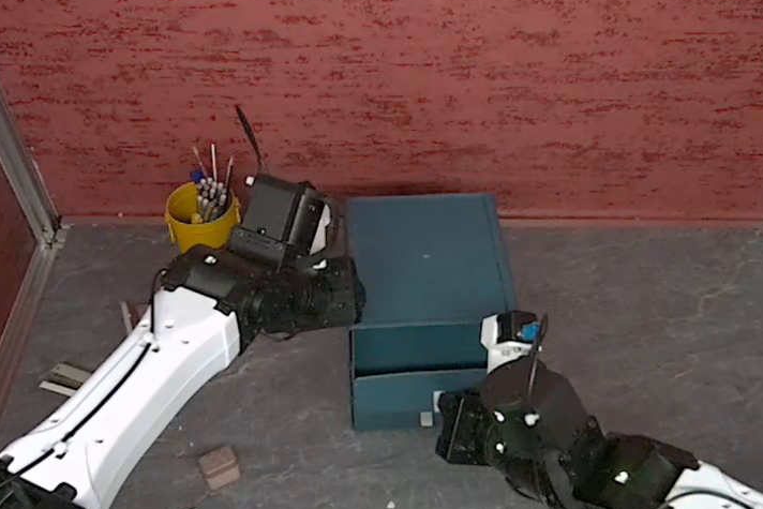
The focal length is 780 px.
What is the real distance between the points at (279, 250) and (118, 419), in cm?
20.4
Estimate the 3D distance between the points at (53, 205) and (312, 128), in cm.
45.4
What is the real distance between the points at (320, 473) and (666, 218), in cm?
72.0
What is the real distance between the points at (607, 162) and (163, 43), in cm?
66.5
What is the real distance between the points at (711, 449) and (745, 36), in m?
0.540
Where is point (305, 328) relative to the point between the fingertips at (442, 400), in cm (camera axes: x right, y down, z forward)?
-13.7, -7.6, -4.0
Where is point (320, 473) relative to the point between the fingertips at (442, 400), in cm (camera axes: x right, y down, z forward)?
-13.8, 11.2, 16.0
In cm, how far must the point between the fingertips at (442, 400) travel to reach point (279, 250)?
26.3
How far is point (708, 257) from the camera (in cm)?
119.6
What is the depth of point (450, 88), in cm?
107.5
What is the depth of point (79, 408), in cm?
49.8
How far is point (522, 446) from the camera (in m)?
0.604
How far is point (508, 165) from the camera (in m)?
1.187
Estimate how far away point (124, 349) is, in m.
0.537
